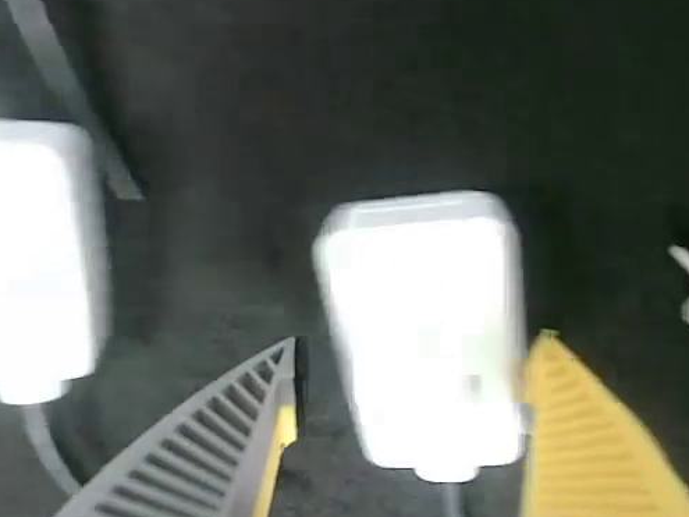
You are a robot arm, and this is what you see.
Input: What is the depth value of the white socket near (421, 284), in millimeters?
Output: From the viewpoint of this photo, the white socket near (421, 284) is 108 millimeters away.
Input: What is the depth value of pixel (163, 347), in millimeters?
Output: From the viewpoint of this photo, pixel (163, 347) is 138 millimeters away.
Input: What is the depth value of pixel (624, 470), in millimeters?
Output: From the viewpoint of this photo, pixel (624, 470) is 92 millimeters away.
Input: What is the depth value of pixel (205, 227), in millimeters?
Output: From the viewpoint of this photo, pixel (205, 227) is 129 millimeters away.
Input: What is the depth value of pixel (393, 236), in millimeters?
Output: From the viewpoint of this photo, pixel (393, 236) is 106 millimeters away.
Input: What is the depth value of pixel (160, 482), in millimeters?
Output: From the viewpoint of this photo, pixel (160, 482) is 88 millimeters away.
